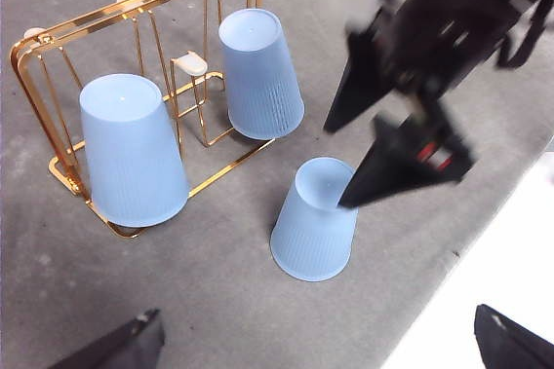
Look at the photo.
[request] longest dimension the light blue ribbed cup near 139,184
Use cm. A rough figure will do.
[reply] Measured along its longest side, the light blue ribbed cup near 139,184 is about 13 cm.
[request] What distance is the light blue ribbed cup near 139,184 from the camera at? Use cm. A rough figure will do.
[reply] The light blue ribbed cup near 139,184 appears at a camera distance of 36 cm.
